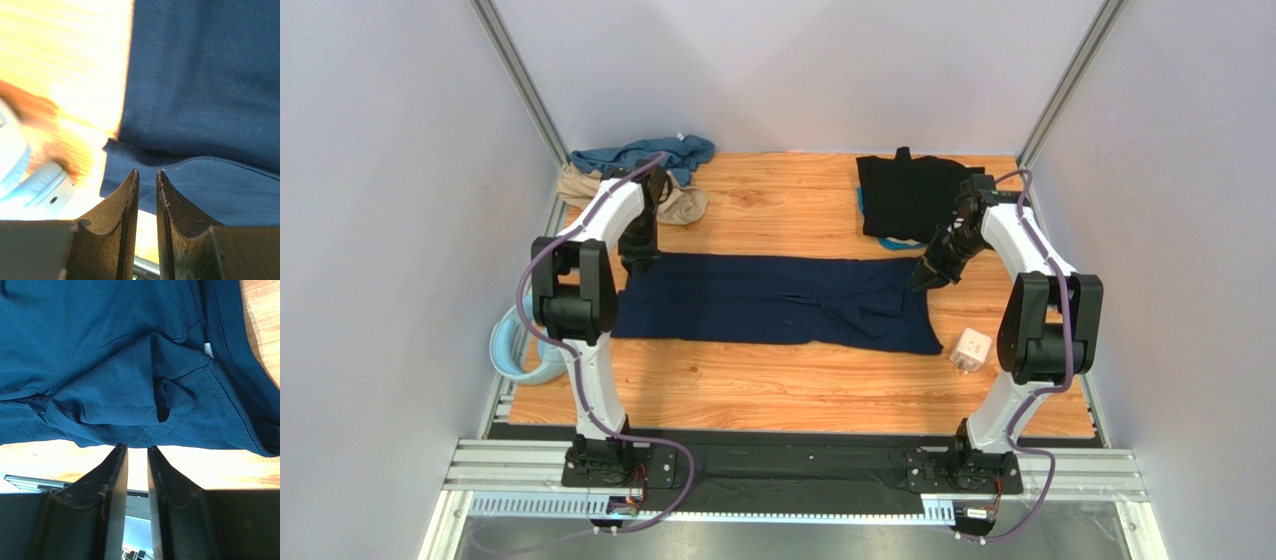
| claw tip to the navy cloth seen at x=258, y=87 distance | 0.085m |
